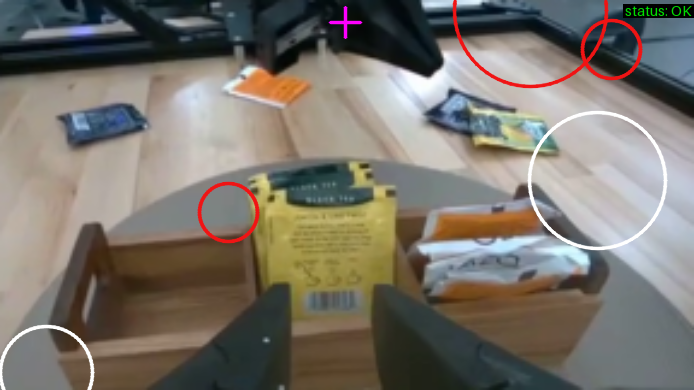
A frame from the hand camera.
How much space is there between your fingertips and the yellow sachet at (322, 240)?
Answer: 12.3 cm.
